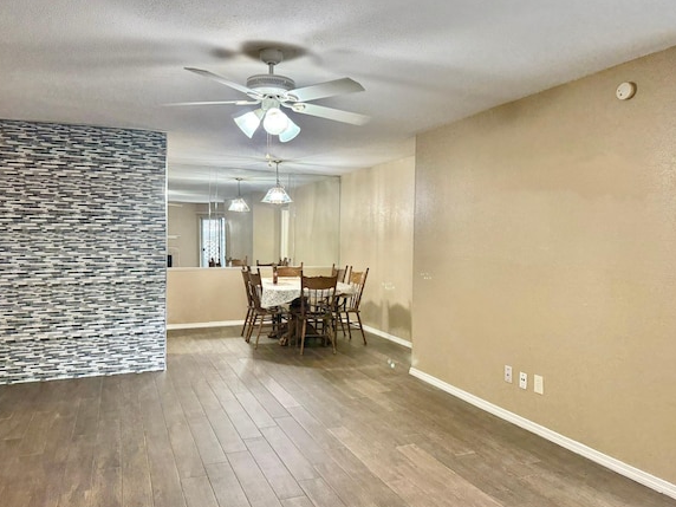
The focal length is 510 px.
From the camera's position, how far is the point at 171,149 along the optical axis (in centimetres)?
563

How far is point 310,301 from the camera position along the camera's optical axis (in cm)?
591

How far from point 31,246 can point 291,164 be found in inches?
135

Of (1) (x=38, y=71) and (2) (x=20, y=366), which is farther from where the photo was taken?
(2) (x=20, y=366)

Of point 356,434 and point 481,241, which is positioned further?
point 481,241

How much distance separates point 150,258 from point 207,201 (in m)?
2.56

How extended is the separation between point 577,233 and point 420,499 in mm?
1780

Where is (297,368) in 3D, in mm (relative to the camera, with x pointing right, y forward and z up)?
(-395, 4915, -1107)

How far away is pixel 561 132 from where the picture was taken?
10.5 feet

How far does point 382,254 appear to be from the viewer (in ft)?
22.0

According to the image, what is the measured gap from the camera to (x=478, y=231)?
3922 millimetres

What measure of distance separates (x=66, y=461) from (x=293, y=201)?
529cm

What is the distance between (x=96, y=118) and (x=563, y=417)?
13.7 feet

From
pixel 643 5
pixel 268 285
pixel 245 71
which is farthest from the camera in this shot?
pixel 268 285

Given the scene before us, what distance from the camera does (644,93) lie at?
8.83 feet

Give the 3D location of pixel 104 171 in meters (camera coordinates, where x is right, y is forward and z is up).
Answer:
(-2.11, 4.53, 0.74)

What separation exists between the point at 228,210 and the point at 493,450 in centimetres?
515

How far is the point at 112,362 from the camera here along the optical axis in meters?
4.64

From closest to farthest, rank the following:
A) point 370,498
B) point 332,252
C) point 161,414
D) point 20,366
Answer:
point 370,498 → point 161,414 → point 20,366 → point 332,252

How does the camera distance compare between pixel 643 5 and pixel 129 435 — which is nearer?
pixel 643 5

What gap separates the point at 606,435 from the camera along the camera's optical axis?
114 inches

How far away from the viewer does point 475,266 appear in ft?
13.0

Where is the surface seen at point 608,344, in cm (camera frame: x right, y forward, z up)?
(153, 290, -51)
